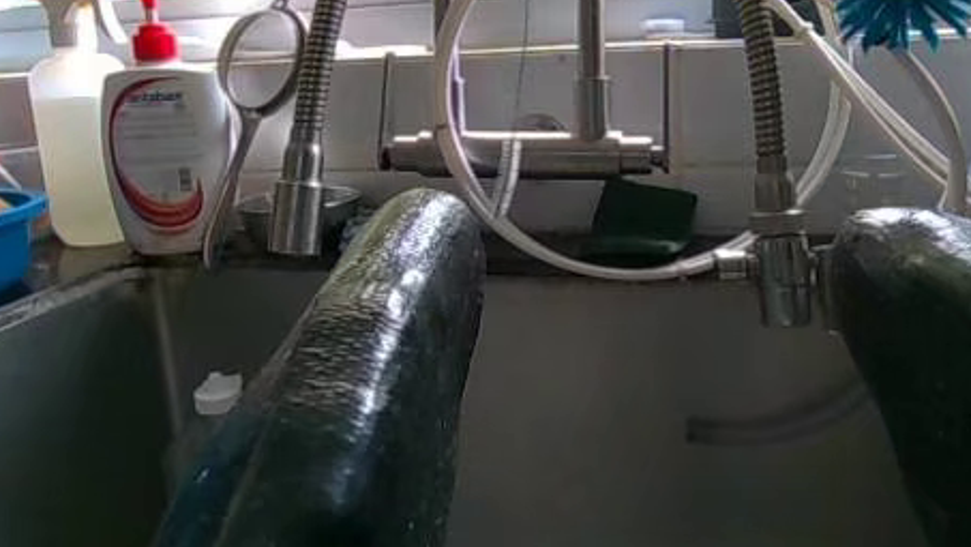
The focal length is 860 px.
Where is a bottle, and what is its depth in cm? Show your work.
Location: (168, 121)
Edge pixels: (167, 26), (167, 254)
Apparent size = 254 - 26 = 228 px
Actual size ≈ 16.1 cm
Distance = focal length · actual size / apparent size = 860 · 16.1 / 228 = 60.7 cm
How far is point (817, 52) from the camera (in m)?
0.466
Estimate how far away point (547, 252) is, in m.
0.528
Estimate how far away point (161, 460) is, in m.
0.624
